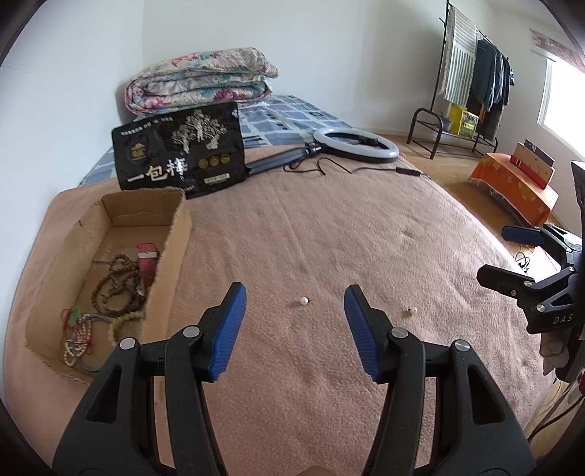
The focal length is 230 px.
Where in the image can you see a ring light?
(357, 144)

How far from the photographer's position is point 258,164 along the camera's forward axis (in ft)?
1.390

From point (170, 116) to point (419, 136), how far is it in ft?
7.492

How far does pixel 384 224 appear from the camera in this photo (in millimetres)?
337

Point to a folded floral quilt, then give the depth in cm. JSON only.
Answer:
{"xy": [199, 84], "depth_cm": 80.9}

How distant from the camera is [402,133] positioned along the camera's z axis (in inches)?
75.49

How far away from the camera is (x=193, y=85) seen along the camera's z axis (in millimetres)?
799

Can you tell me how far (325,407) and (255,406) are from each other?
6.1cm

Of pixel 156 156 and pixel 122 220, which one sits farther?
pixel 156 156

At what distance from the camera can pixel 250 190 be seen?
15.33 inches

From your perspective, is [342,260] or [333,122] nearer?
[342,260]

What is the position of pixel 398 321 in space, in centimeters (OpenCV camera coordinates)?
(11.7, 10.0, 21.4)

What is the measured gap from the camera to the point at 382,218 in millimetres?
349

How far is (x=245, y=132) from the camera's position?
0.682m

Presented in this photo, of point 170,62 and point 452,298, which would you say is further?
point 170,62

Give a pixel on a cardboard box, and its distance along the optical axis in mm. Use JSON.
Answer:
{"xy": [174, 234], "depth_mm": 225}

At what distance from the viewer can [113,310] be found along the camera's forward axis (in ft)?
0.607

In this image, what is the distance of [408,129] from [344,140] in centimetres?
174.6

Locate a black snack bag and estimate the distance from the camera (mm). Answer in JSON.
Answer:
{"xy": [179, 152], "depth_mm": 334}

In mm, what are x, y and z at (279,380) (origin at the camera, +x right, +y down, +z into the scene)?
(-12, 133, 167)

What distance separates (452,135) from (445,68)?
2.023ft
